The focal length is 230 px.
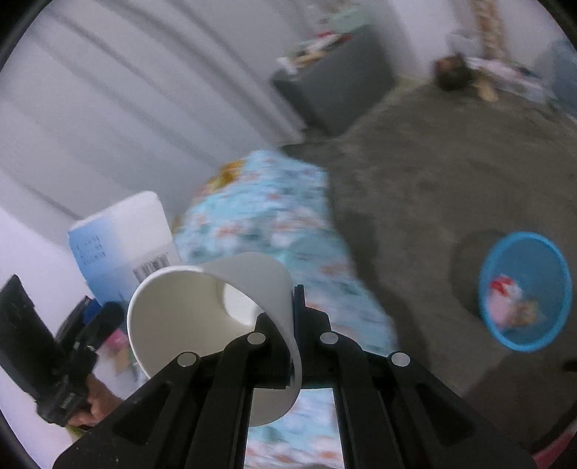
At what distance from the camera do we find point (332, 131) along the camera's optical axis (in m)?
1.067

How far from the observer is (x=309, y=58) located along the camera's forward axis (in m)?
0.840

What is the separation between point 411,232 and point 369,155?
1.405 ft

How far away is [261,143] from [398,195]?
0.785 metres

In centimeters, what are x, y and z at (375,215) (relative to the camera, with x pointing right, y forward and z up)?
(32.2, 80.0, 7.1)

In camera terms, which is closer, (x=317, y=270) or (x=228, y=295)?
(x=228, y=295)

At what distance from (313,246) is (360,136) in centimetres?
93.3

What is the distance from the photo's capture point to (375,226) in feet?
2.571

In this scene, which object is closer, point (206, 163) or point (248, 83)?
point (248, 83)

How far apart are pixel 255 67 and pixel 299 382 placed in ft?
4.297

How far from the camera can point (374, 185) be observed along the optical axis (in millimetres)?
855

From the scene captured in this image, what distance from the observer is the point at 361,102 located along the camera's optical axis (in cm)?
101.0

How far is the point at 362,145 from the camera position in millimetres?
981

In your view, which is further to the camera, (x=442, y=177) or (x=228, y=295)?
(x=442, y=177)

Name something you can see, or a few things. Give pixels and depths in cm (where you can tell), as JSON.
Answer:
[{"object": "box", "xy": [120, 236]}, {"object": "blue trash basket", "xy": [525, 291]}, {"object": "white paper cup", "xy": [201, 313], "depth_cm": 12.7}]

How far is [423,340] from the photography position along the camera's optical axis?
0.522 meters

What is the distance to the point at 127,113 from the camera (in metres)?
0.766

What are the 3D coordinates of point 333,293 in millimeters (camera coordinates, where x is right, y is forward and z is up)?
(50, 246, -66)
